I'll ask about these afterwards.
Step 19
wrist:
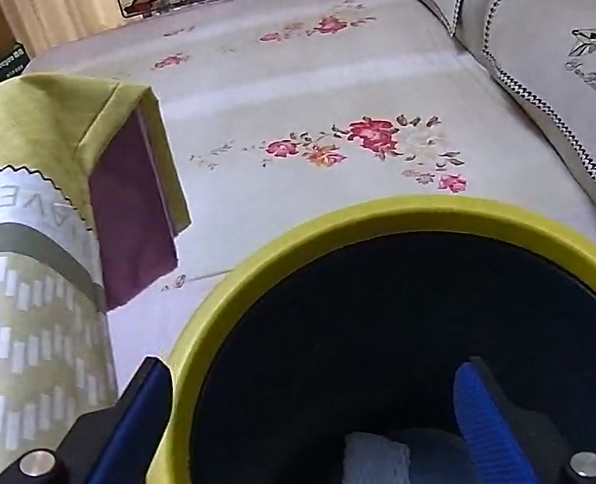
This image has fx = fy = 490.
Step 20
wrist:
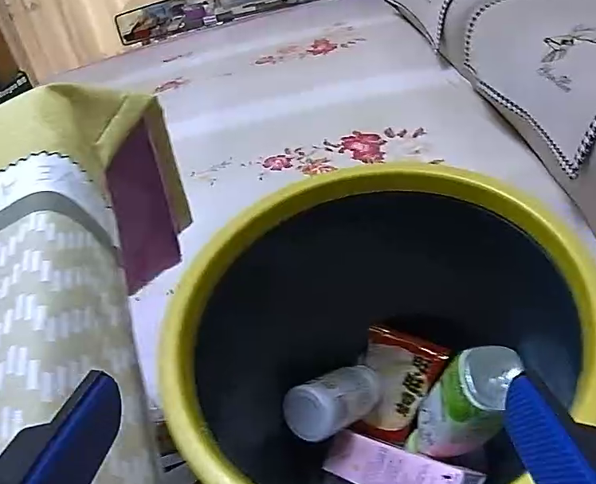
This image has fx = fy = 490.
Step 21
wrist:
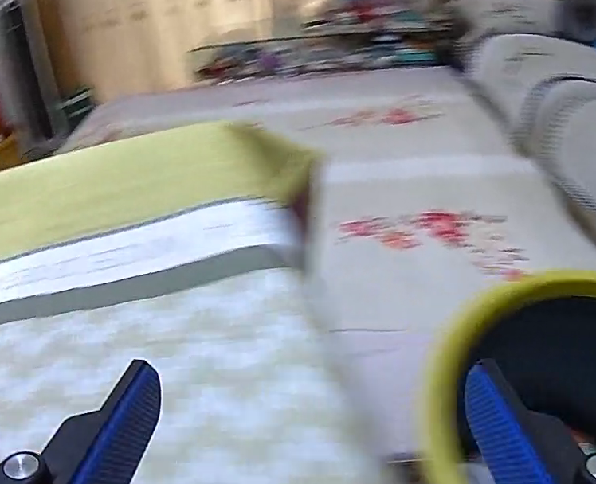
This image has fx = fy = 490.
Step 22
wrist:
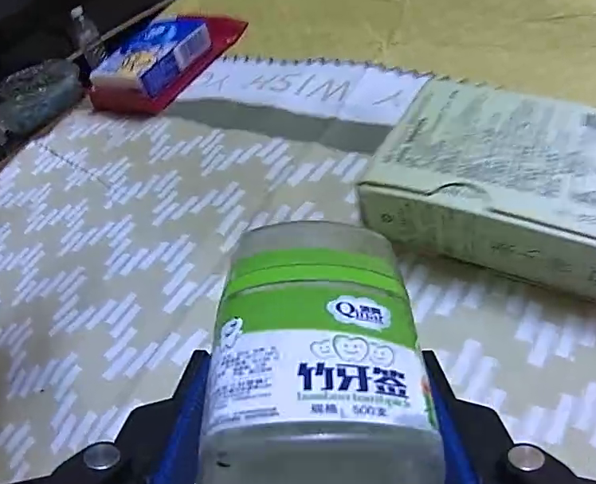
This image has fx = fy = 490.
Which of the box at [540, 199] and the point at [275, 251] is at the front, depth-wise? The point at [275, 251] is closest.
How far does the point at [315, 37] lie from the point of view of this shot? Roughly 31.6 cm from the viewpoint.
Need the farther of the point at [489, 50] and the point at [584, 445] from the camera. The point at [489, 50] is further.
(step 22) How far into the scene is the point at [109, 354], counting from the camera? 18.3 cm.
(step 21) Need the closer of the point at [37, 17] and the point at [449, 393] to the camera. the point at [449, 393]
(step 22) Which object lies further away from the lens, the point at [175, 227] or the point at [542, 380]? I'd go with the point at [175, 227].
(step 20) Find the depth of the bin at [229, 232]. 29.2 cm, roughly.
